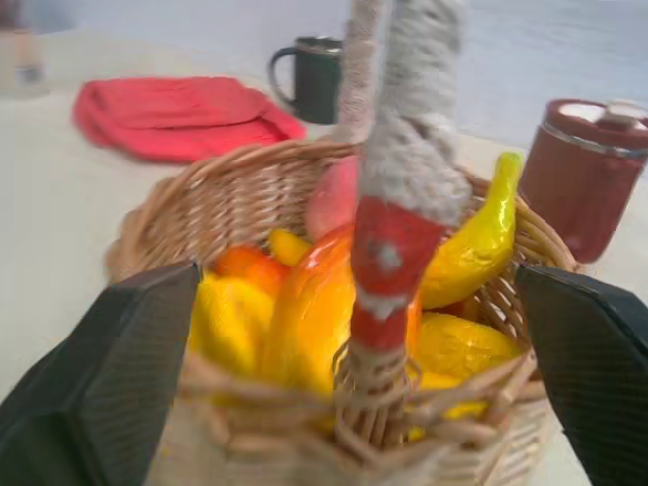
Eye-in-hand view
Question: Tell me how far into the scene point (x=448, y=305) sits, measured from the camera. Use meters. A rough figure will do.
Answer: about 0.22 m

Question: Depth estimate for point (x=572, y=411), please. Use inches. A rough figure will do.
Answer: about 3 in

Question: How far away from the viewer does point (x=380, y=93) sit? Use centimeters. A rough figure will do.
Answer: about 8 cm

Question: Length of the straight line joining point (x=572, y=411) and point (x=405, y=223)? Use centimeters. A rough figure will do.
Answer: about 5 cm

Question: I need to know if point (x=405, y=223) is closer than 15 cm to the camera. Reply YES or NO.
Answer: YES

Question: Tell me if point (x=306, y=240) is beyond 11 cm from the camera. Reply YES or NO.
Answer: YES

